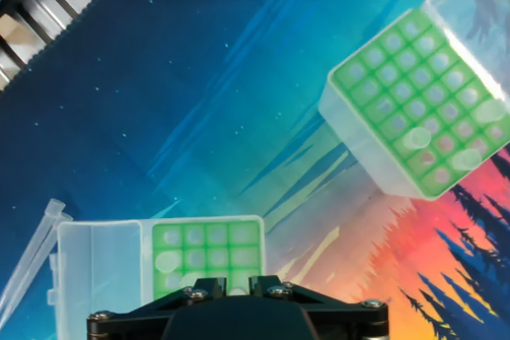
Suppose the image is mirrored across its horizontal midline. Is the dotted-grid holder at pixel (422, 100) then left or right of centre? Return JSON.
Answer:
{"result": "right"}
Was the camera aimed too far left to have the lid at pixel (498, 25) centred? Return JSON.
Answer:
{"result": "yes"}
